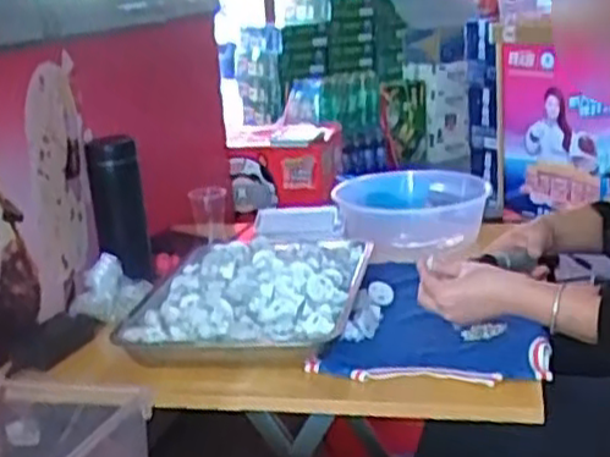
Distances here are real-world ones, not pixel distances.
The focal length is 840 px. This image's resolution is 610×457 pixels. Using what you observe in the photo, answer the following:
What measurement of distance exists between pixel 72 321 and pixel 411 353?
0.430 meters

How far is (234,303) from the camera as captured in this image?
0.994m

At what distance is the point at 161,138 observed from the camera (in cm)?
174.2

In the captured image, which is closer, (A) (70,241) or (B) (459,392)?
(B) (459,392)

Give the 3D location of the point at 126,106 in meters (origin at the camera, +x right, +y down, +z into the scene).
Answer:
(-0.355, -0.242, 1.667)

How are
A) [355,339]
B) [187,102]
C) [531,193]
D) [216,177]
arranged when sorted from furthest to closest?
[531,193] → [216,177] → [187,102] → [355,339]

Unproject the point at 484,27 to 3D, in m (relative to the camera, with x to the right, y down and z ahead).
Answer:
(0.475, -0.532, 2.210)

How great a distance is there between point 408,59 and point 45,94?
6.573 ft

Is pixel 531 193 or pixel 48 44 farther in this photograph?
pixel 531 193

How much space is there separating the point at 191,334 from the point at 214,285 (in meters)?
0.105

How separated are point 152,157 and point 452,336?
0.981 m

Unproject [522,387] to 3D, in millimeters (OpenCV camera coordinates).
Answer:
(229, 168, 877)

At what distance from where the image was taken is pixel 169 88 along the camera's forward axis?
1.621 meters

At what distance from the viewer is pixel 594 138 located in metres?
2.350

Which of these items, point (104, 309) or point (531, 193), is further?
point (531, 193)

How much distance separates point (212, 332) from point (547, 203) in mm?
1815

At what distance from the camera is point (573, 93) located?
221.2 cm

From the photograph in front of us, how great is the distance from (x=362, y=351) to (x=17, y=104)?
510 mm

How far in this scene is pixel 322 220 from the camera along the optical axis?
1.312 m

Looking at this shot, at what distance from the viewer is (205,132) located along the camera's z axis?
1.725 metres

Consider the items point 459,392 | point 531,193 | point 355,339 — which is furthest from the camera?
point 531,193

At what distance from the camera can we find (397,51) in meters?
2.897

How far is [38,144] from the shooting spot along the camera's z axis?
3.507 ft
